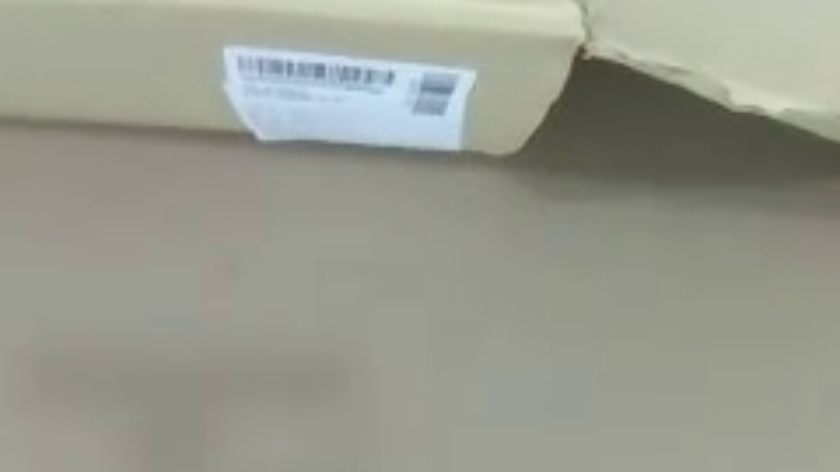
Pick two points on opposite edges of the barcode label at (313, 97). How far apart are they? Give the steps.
Real size ≈ 5.1 cm
Edges: (226, 92), (463, 108)
Size in the image = sqrt((463 - 226)^2 + (108 - 92)^2) = 238 px
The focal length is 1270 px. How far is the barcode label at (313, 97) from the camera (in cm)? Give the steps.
Distance from the camera = focal length * real size / size in the image = 1270 * 5.1 / 238 = 27.2 cm
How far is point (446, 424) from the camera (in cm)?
33.6
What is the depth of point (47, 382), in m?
0.323
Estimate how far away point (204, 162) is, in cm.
32.8
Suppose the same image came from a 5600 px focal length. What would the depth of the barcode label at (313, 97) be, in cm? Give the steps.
Distance from the camera = focal length * real size / size in the image = 5600 * 5.1 / 238 = 120.0 cm
